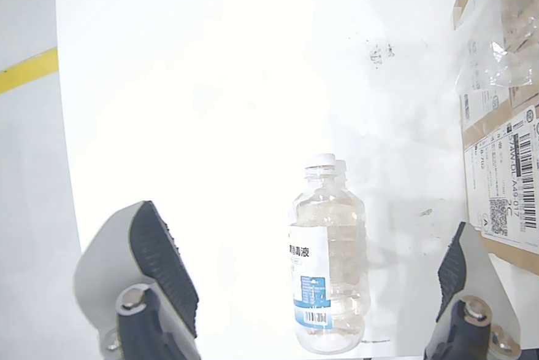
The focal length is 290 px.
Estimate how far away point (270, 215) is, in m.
0.326
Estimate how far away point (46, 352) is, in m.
1.156
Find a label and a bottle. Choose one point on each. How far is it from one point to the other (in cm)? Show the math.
Label: pixel (508, 168), depth: about 19.3 cm
Bottle: pixel (328, 254), depth: about 25.4 cm
Difference in the image plane: about 13.5 cm
Depth difference = 25.4 - 19.3 = 6.1 cm
Distance = sqrt(difference in the image plane^2 + depth difference^2) = sqrt(13.5^2 + 6.1^2) = 14.8 cm
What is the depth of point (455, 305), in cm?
8.7
